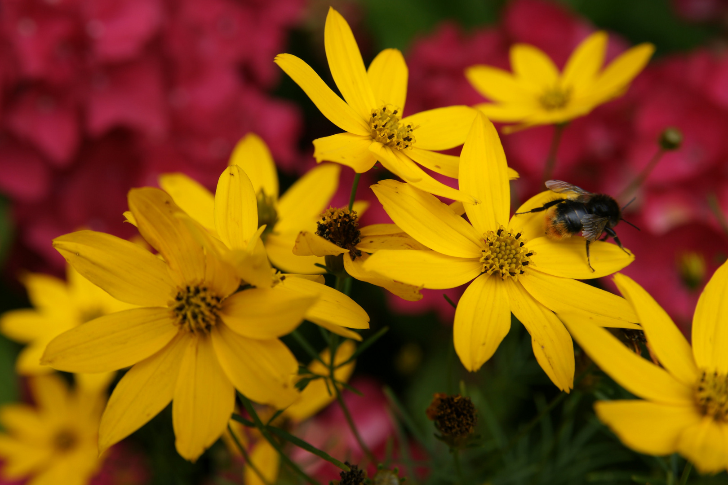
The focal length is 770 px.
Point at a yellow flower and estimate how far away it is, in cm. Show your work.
Location: (180, 324)
Opposite edges: (130, 191), (224, 428)
Size in pixels = sqrt((224 - 130)^2 + (428 - 191)^2) = 255 px
Physical size: about 4.3 cm
Distance = focal length * physical size / size in pixels = 770 * 4.3 / 255 = 13.0 cm
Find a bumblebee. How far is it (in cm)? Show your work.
Location: (582, 215)
Opposite edges: (517, 212), (638, 228)
Size in pixels = sqrt((638 - 517)^2 + (228 - 212)^2) = 122 px
Physical size: about 2.4 cm
Distance = focal length * physical size / size in pixels = 770 * 2.4 / 122 = 15.1 cm
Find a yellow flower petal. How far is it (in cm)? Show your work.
Location: (111, 340)
Opposite edges: (42, 360), (174, 323)
Size in pixels = sqrt((174 - 42)^2 + (360 - 323)^2) = 137 px
Physical size: about 2.3 cm
Distance = focal length * physical size / size in pixels = 770 * 2.3 / 137 = 12.9 cm
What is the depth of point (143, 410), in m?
0.126
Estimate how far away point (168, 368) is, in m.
0.131
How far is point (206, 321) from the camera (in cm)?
13.3
